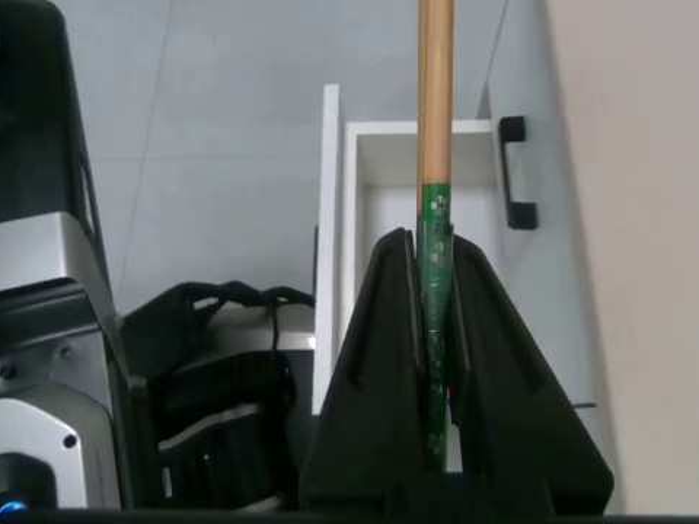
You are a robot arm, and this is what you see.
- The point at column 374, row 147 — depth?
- 22.7 inches
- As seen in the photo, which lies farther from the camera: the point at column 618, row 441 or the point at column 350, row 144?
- the point at column 350, row 144
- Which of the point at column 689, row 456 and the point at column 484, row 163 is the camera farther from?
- the point at column 484, row 163
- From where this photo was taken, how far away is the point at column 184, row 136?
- 46.4 inches
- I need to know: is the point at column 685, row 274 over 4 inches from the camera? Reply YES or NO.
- YES
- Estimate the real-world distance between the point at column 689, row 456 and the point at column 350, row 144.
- 18.0 inches
